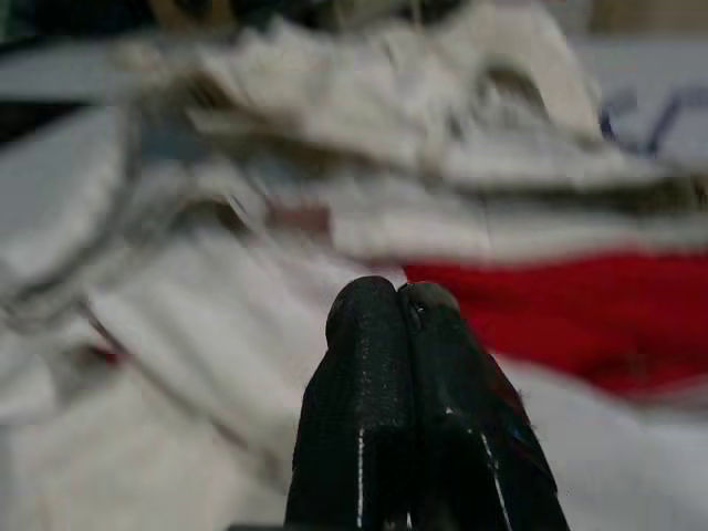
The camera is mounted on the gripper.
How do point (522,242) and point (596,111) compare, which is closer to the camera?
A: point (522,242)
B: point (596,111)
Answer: A
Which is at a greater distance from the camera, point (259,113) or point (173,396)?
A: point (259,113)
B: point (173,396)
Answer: A
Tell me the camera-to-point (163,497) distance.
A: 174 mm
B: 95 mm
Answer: A
